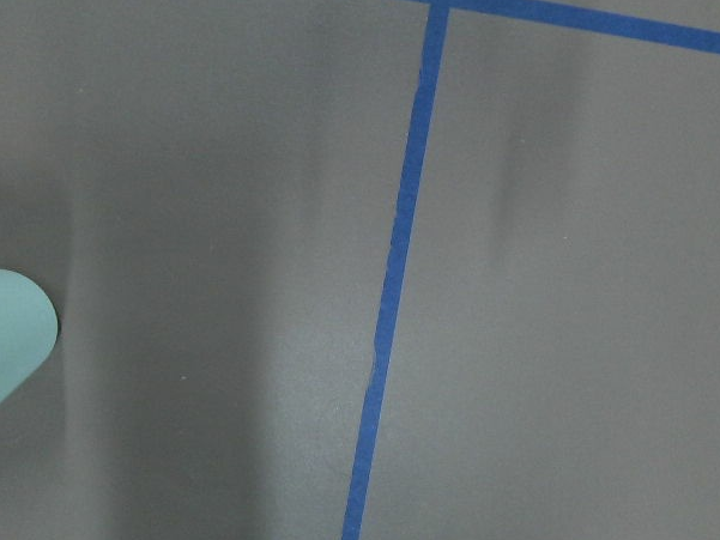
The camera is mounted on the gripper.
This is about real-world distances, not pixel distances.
Pixel x=477, y=181 and pixel x=469, y=42 are 6.8 centimetres apart.
Pixel x=94, y=357 lies at roughly 29.5 centimetres from the camera.
The real-world distance between pixel x=542, y=444 and pixel x=216, y=505 is approximately 18.6 centimetres.
From the look of it, pixel x=469, y=42 is 27.4 centimetres from the camera.
